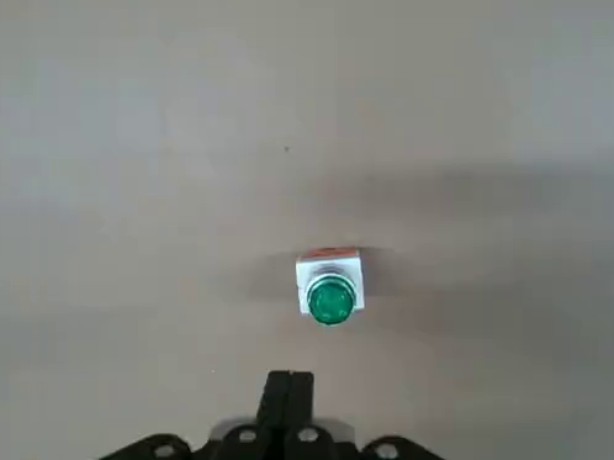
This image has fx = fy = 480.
**Question:** Depth of the green switch @ (331, 291) from the viewer?
[A] 0.237m
[B] 0.362m
**Answer:** A

**Question:** Could you tell me how far apart the green switch @ (331, 291) and the point at (587, 300) really are?
[A] 0.118m
[B] 0.285m
[C] 0.076m
[D] 0.183m
**Answer:** D

**Question:** Does the point at (334, 295) fall at a range of less than 0.5m from the camera?
[A] Yes
[B] No
**Answer:** A

